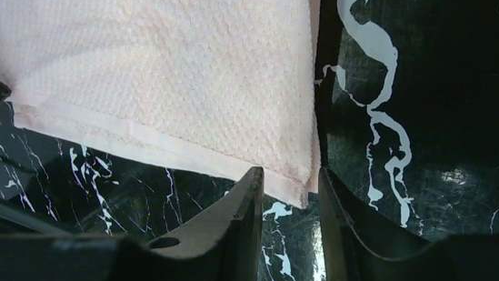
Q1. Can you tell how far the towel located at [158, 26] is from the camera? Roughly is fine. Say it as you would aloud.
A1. Eighteen centimetres.

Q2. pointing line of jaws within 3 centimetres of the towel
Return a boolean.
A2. False

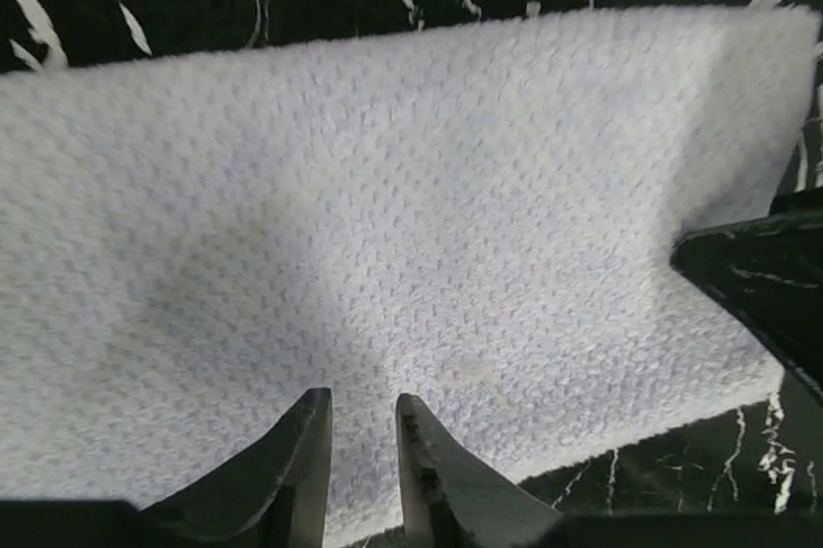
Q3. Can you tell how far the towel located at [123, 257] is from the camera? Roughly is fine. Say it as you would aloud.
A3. Thirteen centimetres.

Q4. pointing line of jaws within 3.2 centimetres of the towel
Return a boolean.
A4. False

